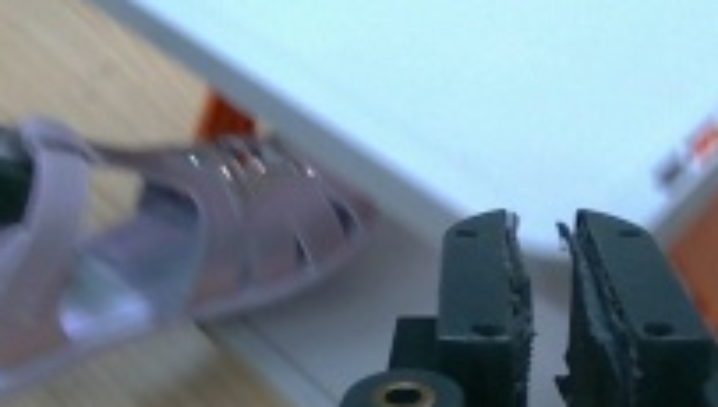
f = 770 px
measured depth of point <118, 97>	0.471 metres
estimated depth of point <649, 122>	0.155 metres
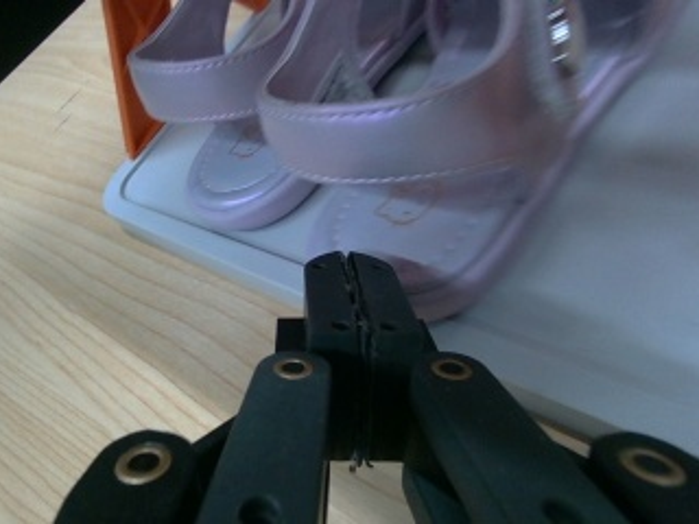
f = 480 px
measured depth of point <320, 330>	0.078 metres
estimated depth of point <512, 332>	0.114 metres
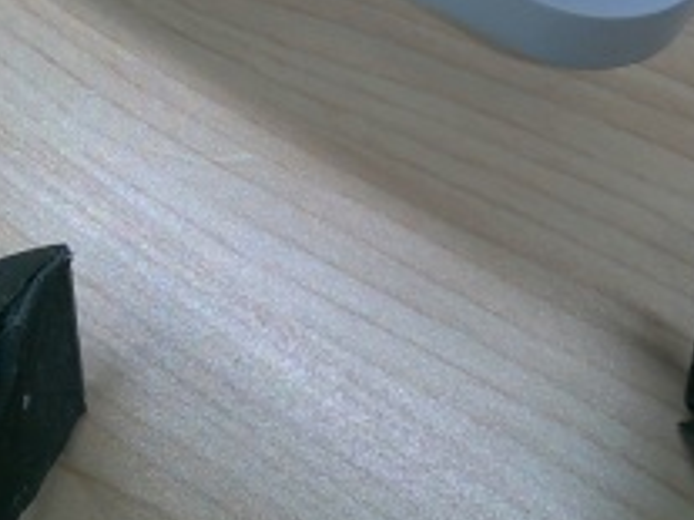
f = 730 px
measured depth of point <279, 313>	0.105 metres
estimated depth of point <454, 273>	0.109 metres
